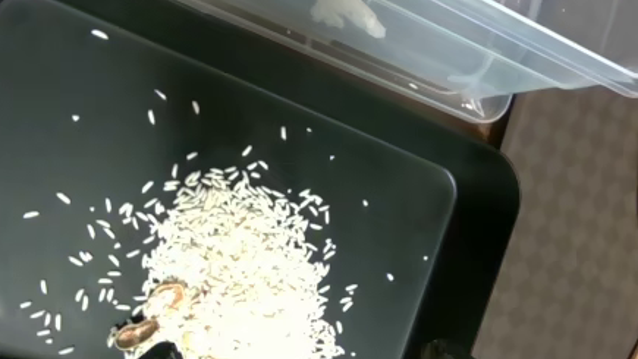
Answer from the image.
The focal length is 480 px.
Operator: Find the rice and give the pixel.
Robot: (244, 298)
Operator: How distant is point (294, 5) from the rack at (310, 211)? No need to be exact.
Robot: I don't see the rack anywhere in the frame.
